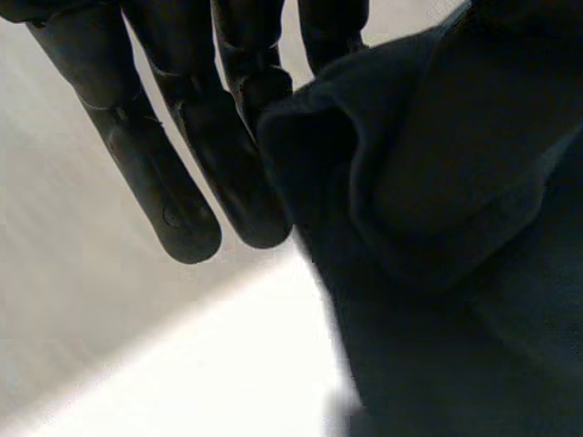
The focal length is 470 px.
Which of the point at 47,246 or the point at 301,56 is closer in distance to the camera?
the point at 47,246

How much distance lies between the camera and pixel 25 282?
54.9 cm

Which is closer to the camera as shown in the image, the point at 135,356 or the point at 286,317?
the point at 286,317

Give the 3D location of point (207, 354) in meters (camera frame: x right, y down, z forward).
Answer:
(-0.091, 0.147, 0.502)

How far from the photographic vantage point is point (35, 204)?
1.806 feet

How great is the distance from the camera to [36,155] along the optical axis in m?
0.549

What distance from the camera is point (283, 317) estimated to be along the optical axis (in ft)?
1.637

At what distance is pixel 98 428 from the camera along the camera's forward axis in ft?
1.509

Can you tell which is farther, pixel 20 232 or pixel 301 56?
pixel 301 56

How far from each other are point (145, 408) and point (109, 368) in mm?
164

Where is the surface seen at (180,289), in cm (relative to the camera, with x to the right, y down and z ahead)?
(-14.6, 9.5, 62.4)

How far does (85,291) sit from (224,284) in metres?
0.174

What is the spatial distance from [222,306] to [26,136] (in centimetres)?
30.4

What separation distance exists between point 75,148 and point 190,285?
0.218 metres

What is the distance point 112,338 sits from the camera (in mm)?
591

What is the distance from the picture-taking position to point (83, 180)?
57.0 centimetres

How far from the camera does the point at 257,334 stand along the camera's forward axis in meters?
0.489

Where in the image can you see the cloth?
(503, 257)
